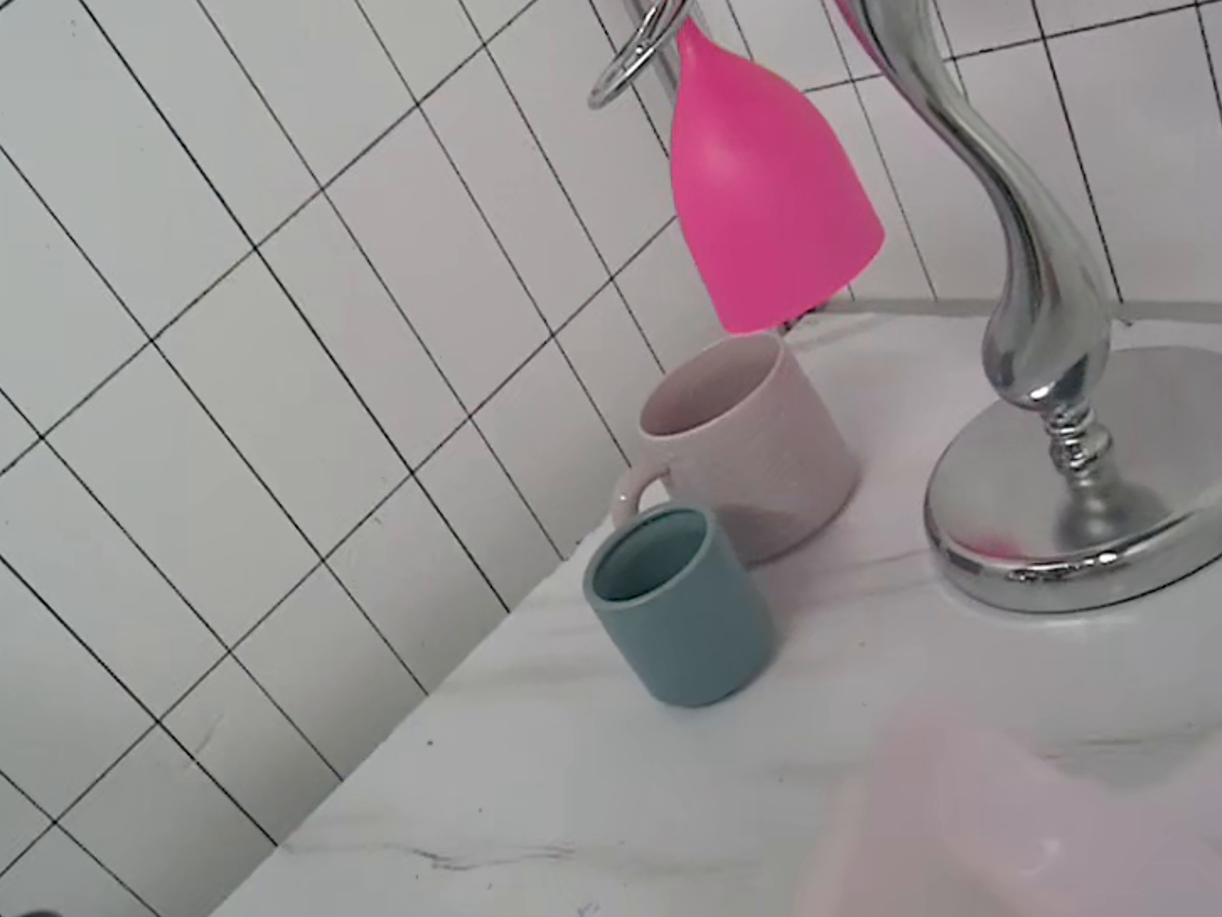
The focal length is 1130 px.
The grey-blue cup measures 0.069m across.
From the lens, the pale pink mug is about 0.591m away.
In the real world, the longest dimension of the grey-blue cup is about 0.097m.
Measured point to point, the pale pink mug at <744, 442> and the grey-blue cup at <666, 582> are 0.079m apart.
